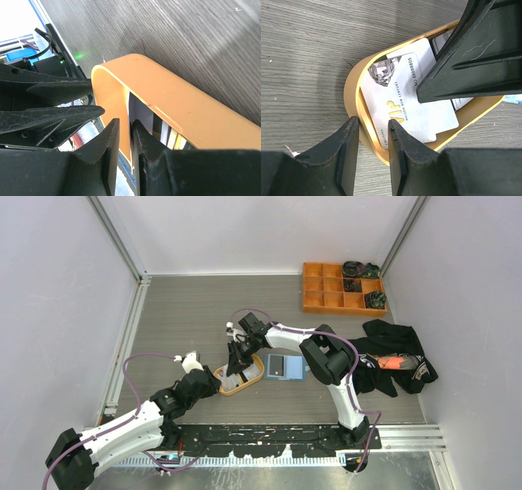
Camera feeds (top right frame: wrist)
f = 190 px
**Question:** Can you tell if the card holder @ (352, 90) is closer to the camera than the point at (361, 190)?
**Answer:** Yes.

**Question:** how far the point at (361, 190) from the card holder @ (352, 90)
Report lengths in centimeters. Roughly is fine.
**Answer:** 11 cm.

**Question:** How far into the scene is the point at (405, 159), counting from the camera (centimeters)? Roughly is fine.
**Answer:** 7 cm.

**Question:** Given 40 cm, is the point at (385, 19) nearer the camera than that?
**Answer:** Yes.

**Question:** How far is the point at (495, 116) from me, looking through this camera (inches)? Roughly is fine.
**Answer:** 12 in.

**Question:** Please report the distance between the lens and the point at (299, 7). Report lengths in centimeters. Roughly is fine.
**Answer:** 15 cm.

